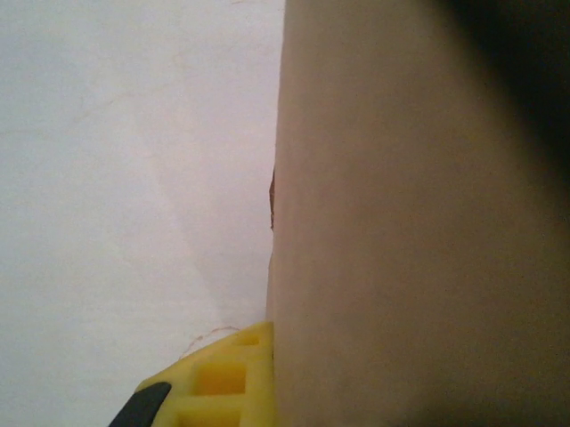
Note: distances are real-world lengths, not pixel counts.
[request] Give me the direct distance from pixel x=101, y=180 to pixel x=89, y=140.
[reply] Roughly 0.027 meters
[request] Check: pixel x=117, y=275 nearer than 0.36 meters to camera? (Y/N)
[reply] Y
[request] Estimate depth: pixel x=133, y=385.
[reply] Roughly 0.143 meters
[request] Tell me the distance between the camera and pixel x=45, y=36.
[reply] Roughly 0.217 meters
